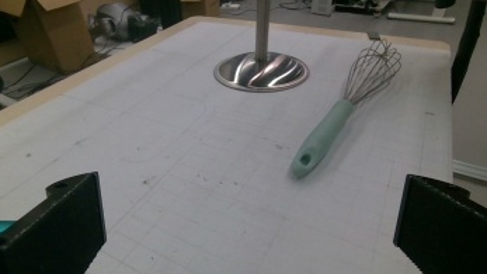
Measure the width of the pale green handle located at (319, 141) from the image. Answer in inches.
For the pale green handle located at (319, 141), the width is 0.9 inches.

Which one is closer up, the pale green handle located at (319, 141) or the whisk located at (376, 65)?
Checking the pale green handle located at (319, 141) against the whisk located at (376, 65), the one with less depth is the pale green handle.

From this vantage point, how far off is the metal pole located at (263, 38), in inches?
From the lens, the metal pole located at (263, 38) is about 17.8 inches away.

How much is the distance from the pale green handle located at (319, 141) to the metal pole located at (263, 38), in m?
The segment joining the pale green handle located at (319, 141) and the metal pole located at (263, 38) has a length of 0.224 meters.

